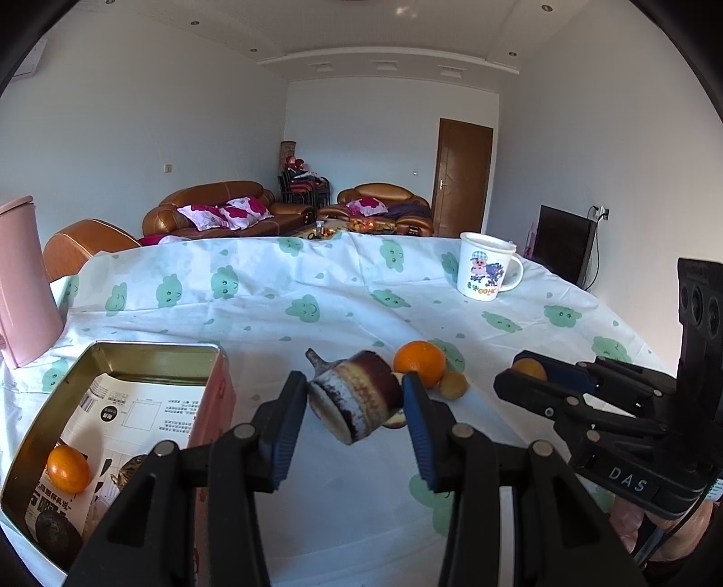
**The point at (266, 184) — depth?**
That's 3.95 meters.

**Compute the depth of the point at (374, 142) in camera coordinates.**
I'd say 3.85 meters.

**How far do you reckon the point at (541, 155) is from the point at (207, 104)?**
roughly 3.80 meters

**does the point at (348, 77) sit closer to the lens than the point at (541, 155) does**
no

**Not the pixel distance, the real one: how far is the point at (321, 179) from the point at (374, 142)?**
That's roughly 1.05 meters.

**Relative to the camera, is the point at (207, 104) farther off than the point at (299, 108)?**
no

